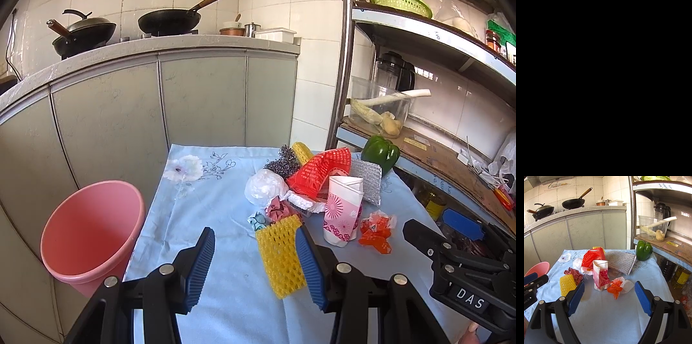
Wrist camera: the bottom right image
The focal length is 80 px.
- Quick one: depth of the kitchen cabinets at pixel [583, 231] (mm)?
= 768
- What's the spatial distance between the kitchen cabinets at pixel [583, 231] and pixel [619, 247] (mm)?
= 590
- Give me the depth of pixel [619, 247]. [mm]
= 1155
- Pixel [671, 299] is how far from the camera (mm)?
= 157
